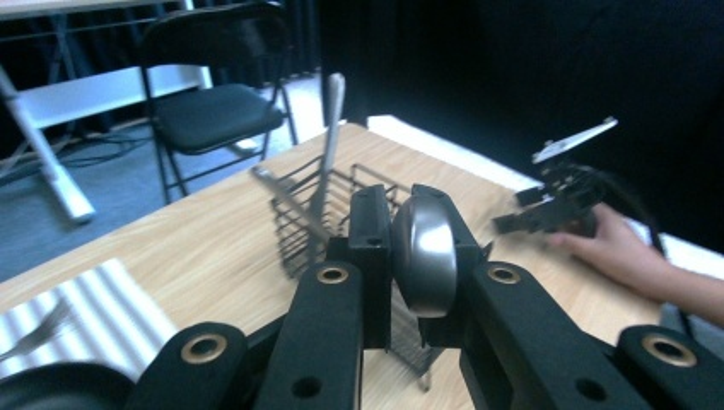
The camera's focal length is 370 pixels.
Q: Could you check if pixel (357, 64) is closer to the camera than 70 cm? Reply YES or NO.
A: NO
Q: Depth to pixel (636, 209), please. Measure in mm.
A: It's roughly 438 mm from the lens.
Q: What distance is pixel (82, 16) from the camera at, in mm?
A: 1660 mm, roughly.
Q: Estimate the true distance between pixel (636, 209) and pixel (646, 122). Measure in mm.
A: It's about 847 mm.
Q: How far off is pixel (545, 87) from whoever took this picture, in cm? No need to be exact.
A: About 123 cm from the camera.
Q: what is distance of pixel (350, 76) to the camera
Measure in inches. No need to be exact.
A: Around 63 in.
